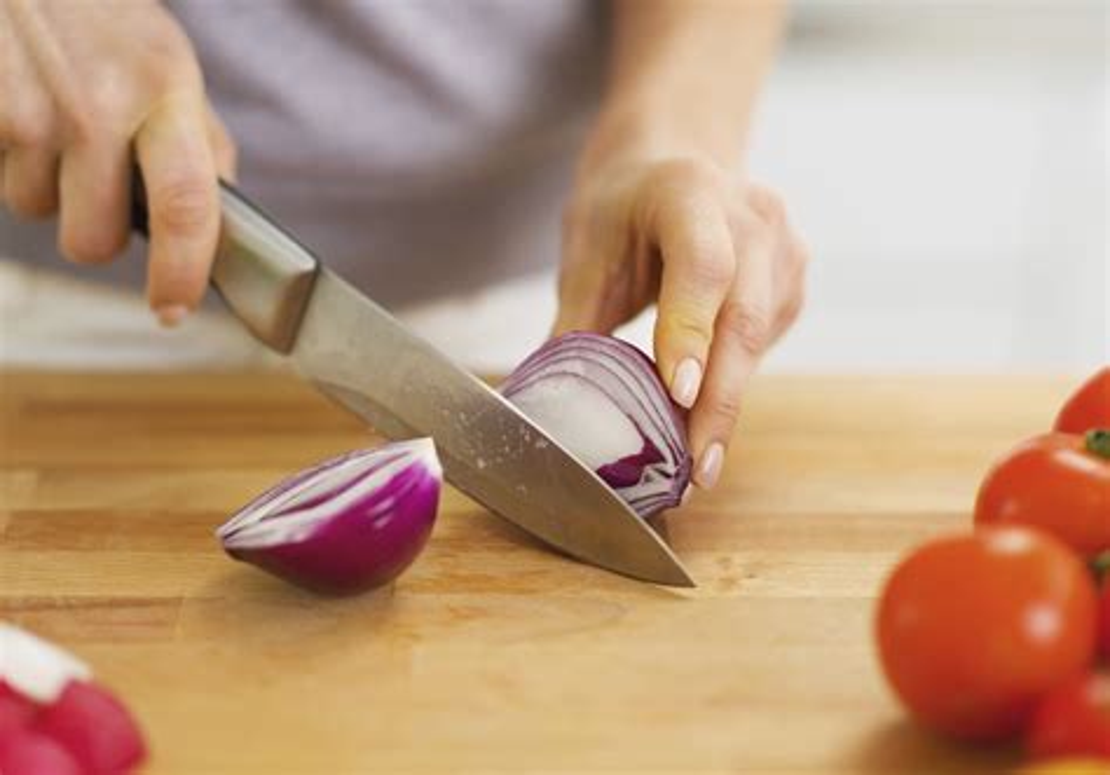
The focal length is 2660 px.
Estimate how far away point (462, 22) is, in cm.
114.7
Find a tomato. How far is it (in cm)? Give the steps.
Pixel: (984, 628)
Endpoints: (895, 691), (1080, 563)
Span in the image = sqrt((1080 - 895)^2 + (691 - 563)^2) = 225 px
Real span: about 6.6 cm
Depth = focal length * real span / span in the image = 2660 * 6.6 / 225 = 78.0 cm
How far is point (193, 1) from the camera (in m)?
1.106
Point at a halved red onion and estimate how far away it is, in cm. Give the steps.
Pixel: (343, 518)
Endpoints: (233, 556), (439, 485)
Span in the image = sqrt((439 - 233)^2 + (556 - 485)^2) = 218 px
Real span: about 7.1 cm
Depth = focal length * real span / span in the image = 2660 * 7.1 / 218 = 86.6 cm
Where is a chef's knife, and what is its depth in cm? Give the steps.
Pixel: (420, 396)
Endpoints: (139, 186), (691, 584)
Span in the image = sqrt((691 - 139)^2 + (584 - 186)^2) = 681 px
Real span: about 24.4 cm
Depth = focal length * real span / span in the image = 2660 * 24.4 / 681 = 95.3 cm
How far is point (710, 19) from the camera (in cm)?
113.5
